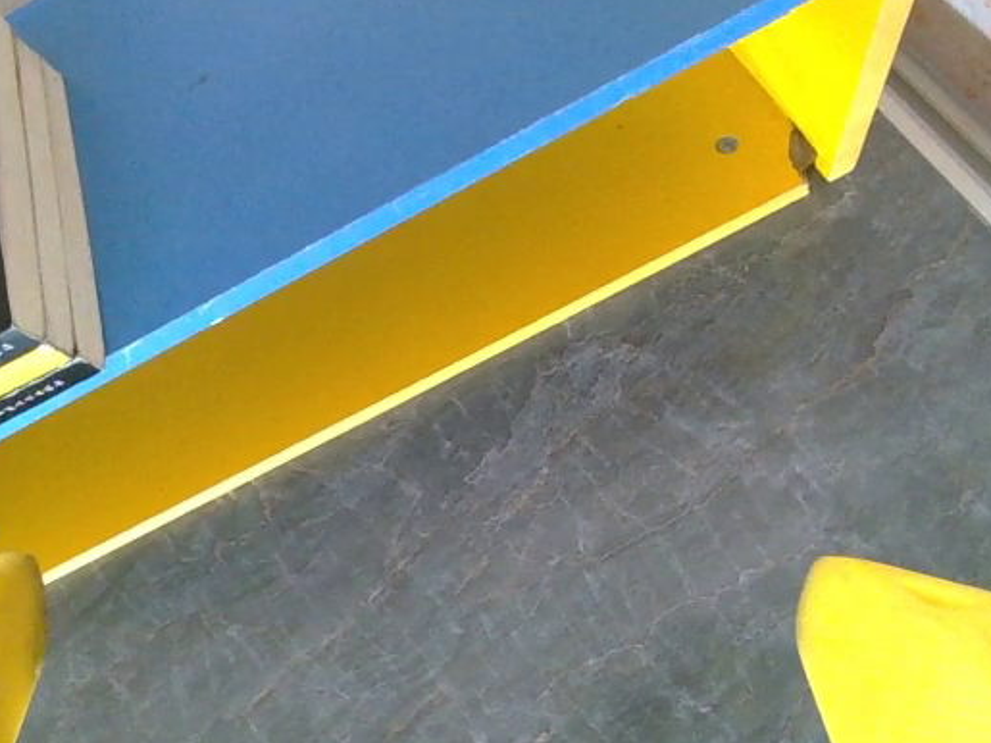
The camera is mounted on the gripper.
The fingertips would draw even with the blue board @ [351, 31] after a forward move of 21.6 cm.
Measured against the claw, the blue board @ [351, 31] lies left.
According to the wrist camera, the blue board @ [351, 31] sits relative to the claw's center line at 4.4 cm up.
